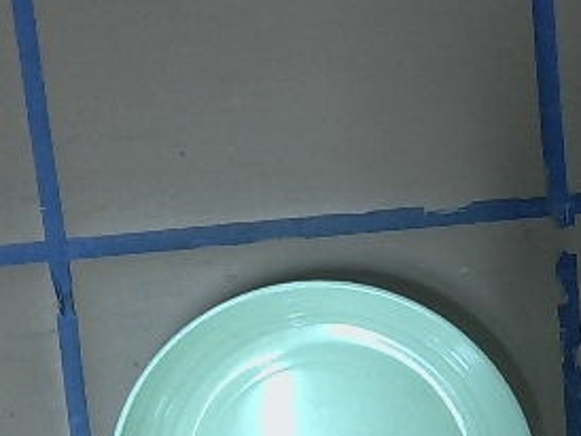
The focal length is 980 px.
(1) How far into the scene is the surface at (75, 208), counting from the camera? Give it in inches. Round it.
Solution: 19 inches.
(2) Does the gap between the lens and the surface at (359, 166) exceed 41 inches?
Solution: No.
(3) Please report the distance between the lens and the surface at (391, 426). Give it in inches. Round it.
Solution: 18 inches.
(4) Estimate the real-world distance between the surface at (75, 208) and the surface at (391, 426). Give it in inches. Round it.
Solution: 7 inches.
(5) What's the distance between the surface at (359, 166) and the surface at (251, 424)? Give it in inches. Round it.
Solution: 5 inches.
(6) Find the depth of the surface at (418, 170). Give it in inches. Round it.
Solution: 18 inches.
